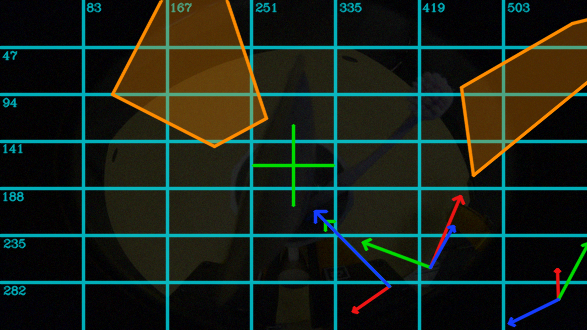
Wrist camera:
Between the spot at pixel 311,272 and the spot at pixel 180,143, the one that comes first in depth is the spot at pixel 311,272.
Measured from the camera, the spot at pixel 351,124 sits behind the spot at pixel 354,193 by 42 millimeters.
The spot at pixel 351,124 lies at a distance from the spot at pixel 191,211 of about 335 millimeters.
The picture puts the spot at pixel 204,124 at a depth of 245 millimeters.
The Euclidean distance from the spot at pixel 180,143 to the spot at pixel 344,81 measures 417 millimeters.
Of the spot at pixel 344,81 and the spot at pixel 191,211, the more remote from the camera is the spot at pixel 344,81.
